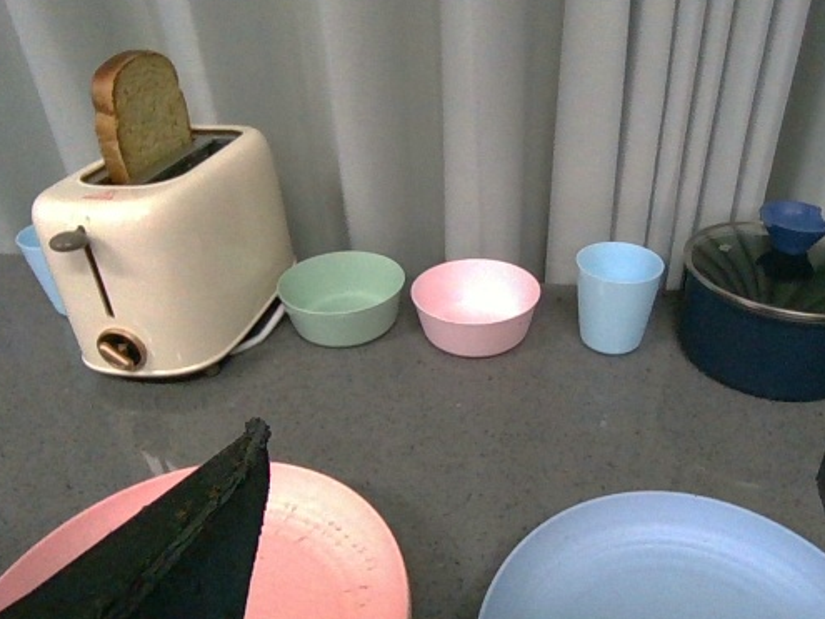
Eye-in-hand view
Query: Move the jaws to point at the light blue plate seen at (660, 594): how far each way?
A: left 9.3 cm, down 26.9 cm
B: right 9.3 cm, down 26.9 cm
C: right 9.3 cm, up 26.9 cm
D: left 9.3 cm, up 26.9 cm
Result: B
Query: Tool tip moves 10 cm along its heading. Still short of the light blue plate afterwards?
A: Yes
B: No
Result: A
